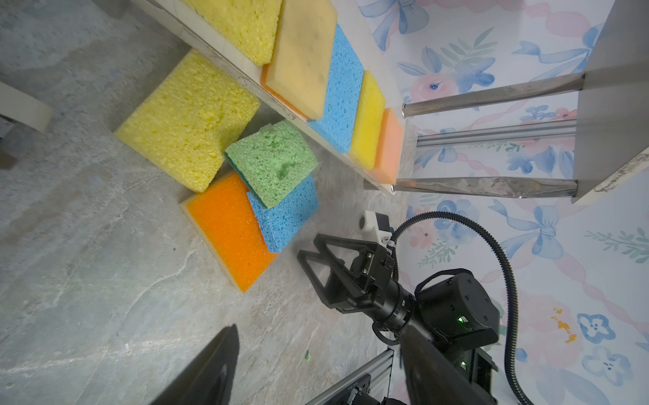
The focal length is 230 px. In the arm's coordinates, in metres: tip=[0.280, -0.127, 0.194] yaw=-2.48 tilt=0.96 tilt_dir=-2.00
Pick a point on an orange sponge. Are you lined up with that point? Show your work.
Orange sponge: pixel (219, 213)
Spot straight below the gripper: (156, 257)
Gap right in the picture ≈ 0.051 m
Gap up in the picture ≈ 0.035 m
Picture right, in the arm's axes = (cos(yaw), sin(yaw)) = (cos(-2.48), sin(-2.48)) = (-0.789, -0.614)
Picture up, in the arm's axes = (-sin(yaw), cos(yaw)) = (0.614, -0.789)
Move = gap right × picture right + gap up × picture up = 0.051 × (-0.789, -0.614) + 0.035 × (0.614, -0.789) = (-0.019, -0.059) m
Target = tip + move = (0.280, -0.127) + (-0.019, -0.059) = (0.261, -0.186) m
Distance to move = √((-0.019)² + (-0.059)²) = 0.062 m
Lined up (within 0.02 m)? 0.062 ≥ 0.02, so no
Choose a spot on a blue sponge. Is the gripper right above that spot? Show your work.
Blue sponge: pixel (334, 127)
Spot straight below the gripper: (156, 257)
Gap right in the picture ≈ 0.166 m
Gap up in the picture ≈ 0.128 m
Picture right, in the arm's axes = (cos(yaw), sin(yaw)) = (cos(-2.48), sin(-2.48)) = (-0.789, -0.614)
Picture up, in the arm's axes = (-sin(yaw), cos(yaw)) = (0.614, -0.789)
Move = gap right × picture right + gap up × picture up = 0.166 × (-0.789, -0.614) + 0.128 × (0.614, -0.789) = (-0.052, -0.203) m
Target = tip + move = (0.280, -0.127) + (-0.052, -0.203) = (0.228, -0.330) m
Distance to move = √((-0.052)² + (-0.203)²) = 0.210 m
Lined up (within 0.02 m)? 0.210 ≥ 0.02, so no
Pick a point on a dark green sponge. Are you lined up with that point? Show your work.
Dark green sponge: pixel (271, 158)
Spot straight below the gripper: (156, 257)
Gap right in the picture ≈ 0.101 m
Gap up in the picture ≈ 0.090 m
Picture right, in the arm's axes = (cos(yaw), sin(yaw)) = (cos(-2.48), sin(-2.48)) = (-0.789, -0.614)
Picture up, in the arm's axes = (-sin(yaw), cos(yaw)) = (0.614, -0.789)
Move = gap right × picture right + gap up × picture up = 0.101 × (-0.789, -0.614) + 0.090 × (0.614, -0.789) = (-0.024, -0.133) m
Target = tip + move = (0.280, -0.127) + (-0.024, -0.133) = (0.256, -0.260) m
Distance to move = √((-0.024)² + (-0.133)²) = 0.135 m
Lined up (within 0.02 m)? 0.135 ≥ 0.02, so no
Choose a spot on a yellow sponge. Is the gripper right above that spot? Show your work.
Yellow sponge: pixel (366, 134)
Spot straight below the gripper: (156, 257)
Gap right in the picture ≈ 0.239 m
Gap up in the picture ≈ 0.133 m
Picture right, in the arm's axes = (cos(yaw), sin(yaw)) = (cos(-2.48), sin(-2.48)) = (-0.789, -0.614)
Picture up, in the arm's axes = (-sin(yaw), cos(yaw)) = (0.614, -0.789)
Move = gap right × picture right + gap up × picture up = 0.239 × (-0.789, -0.614) + 0.133 × (0.614, -0.789) = (-0.107, -0.252) m
Target = tip + move = (0.280, -0.127) + (-0.107, -0.252) = (0.173, -0.379) m
Distance to move = √((-0.107)² + (-0.252)²) = 0.274 m
Lined up (within 0.02 m)? 0.274 ≥ 0.02, so no
